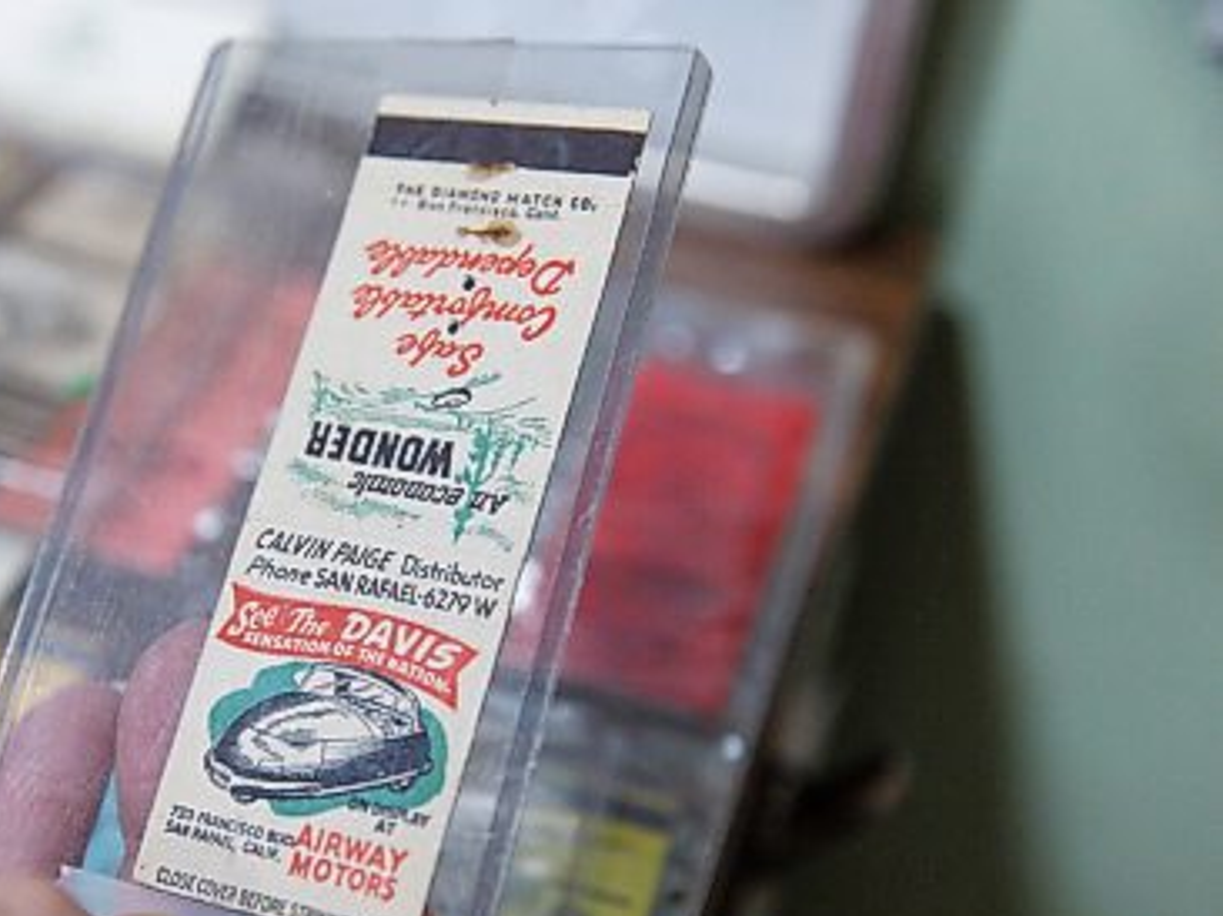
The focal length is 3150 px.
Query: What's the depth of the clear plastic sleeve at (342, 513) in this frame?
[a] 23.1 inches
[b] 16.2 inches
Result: [b] 16.2 inches
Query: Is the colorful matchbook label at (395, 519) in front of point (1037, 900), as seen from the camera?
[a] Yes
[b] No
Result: [a] Yes
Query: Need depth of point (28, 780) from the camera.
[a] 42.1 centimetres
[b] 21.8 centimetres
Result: [a] 42.1 centimetres
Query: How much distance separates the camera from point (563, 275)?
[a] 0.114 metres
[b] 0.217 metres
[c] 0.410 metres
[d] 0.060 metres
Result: [c] 0.410 metres
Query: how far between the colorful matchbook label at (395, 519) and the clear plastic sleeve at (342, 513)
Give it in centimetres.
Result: 0.8 centimetres
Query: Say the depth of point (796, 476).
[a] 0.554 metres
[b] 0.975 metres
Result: [a] 0.554 metres
